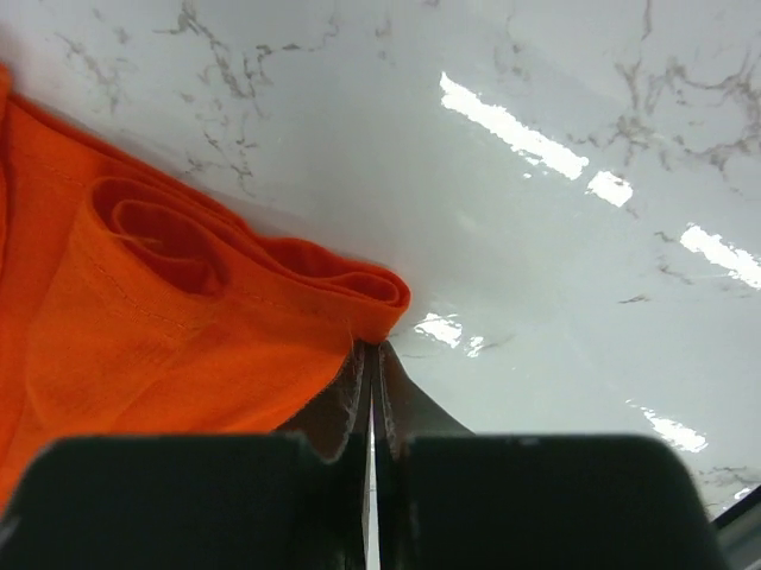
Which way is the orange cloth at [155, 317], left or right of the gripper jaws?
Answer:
From the hand's current position, the orange cloth at [155, 317] is to the left.
